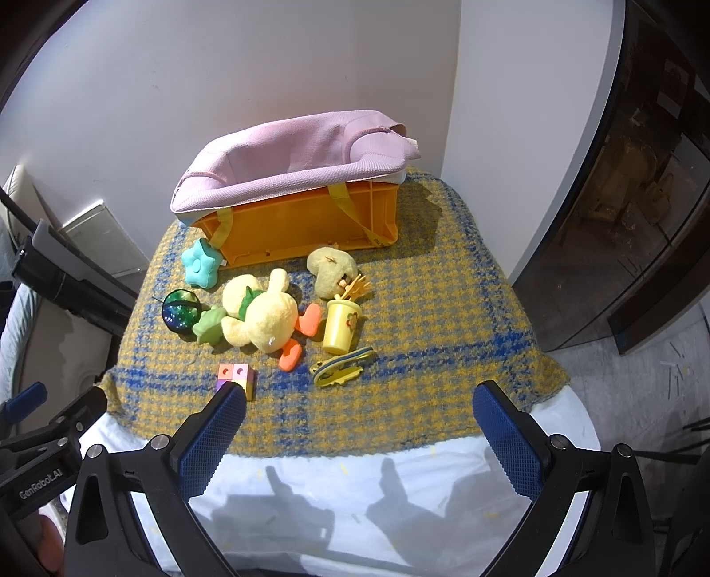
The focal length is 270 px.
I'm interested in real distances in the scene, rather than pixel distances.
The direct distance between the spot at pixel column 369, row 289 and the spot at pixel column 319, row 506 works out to 27.0 cm.
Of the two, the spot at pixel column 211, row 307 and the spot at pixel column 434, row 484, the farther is the spot at pixel column 211, row 307.
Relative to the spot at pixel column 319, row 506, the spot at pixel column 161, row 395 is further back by 5.0 cm.
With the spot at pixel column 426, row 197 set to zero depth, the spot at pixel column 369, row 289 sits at -10.6 cm.
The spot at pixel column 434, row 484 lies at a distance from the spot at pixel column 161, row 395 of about 34.9 cm.
